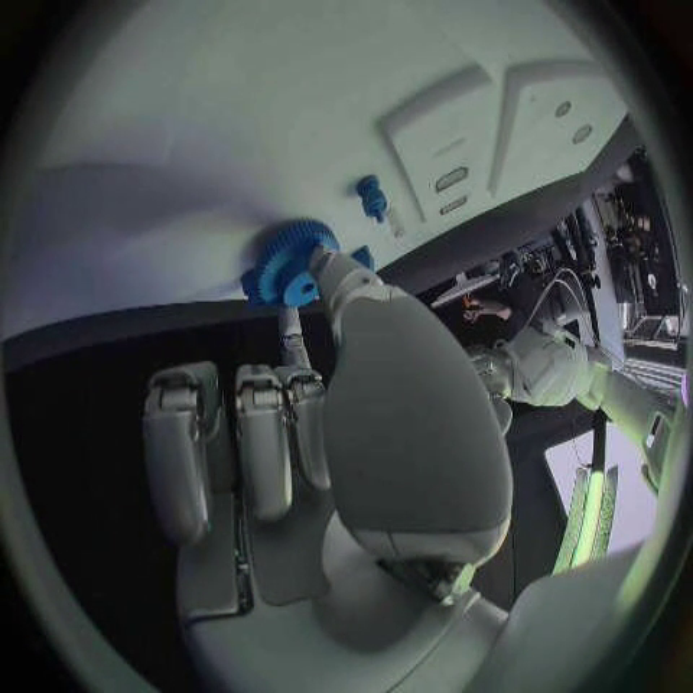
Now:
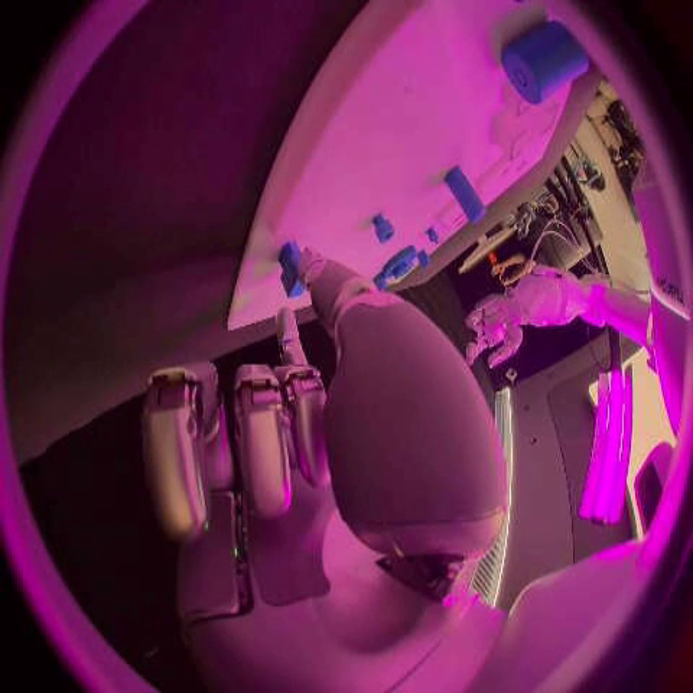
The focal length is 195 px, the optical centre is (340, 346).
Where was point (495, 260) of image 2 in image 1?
[472, 304]
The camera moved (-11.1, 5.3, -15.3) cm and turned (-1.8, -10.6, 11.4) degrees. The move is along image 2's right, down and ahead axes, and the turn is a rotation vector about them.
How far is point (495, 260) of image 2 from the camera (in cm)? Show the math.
In image 1: (472, 304)
Lens distortion: too large to triangulate
Estimated depth ≈ 161.2 cm
